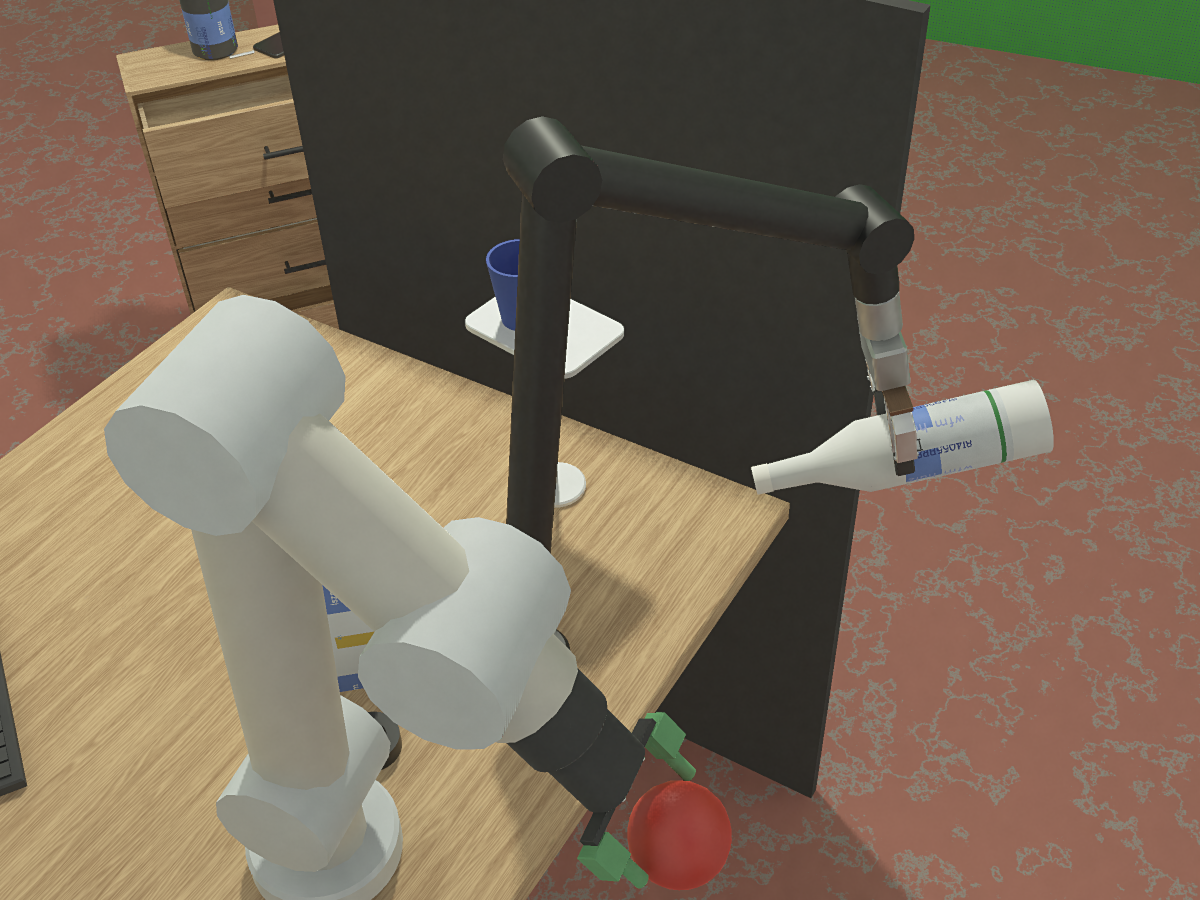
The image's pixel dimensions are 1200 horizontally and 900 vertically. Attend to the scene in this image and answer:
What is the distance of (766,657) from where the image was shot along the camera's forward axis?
2.12 meters

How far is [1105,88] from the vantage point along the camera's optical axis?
404.1 centimetres

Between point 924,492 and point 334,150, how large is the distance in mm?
1475

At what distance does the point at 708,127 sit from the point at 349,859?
889 mm

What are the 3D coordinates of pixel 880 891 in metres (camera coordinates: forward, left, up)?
(2.166, -0.449, -0.707)

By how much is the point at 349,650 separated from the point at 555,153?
1.942ft

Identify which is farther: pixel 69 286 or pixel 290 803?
pixel 69 286

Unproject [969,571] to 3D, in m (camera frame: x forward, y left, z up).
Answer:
(2.657, -0.726, -0.239)

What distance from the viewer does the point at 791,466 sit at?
1.40 meters

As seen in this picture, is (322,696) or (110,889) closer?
(322,696)

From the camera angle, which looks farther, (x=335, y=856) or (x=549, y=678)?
(x=335, y=856)

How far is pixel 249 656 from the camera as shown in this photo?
98.3 cm

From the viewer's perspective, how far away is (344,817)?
3.725ft

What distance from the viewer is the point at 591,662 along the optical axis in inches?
55.23

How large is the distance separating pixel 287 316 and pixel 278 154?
5.464 ft

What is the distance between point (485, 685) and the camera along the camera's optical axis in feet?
2.77

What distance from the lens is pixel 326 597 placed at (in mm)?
1285
